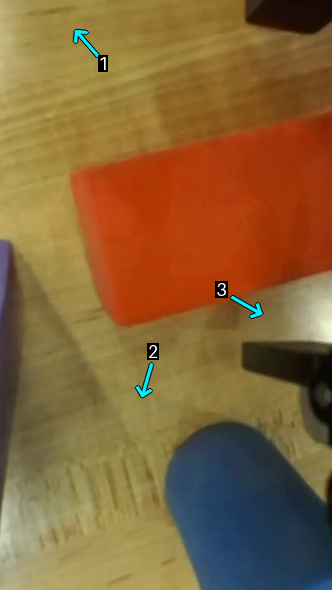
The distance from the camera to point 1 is 6.2 inches.
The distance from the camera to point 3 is 7.2 inches.
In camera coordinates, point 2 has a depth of 7.1 inches.
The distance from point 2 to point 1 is 4.1 inches.
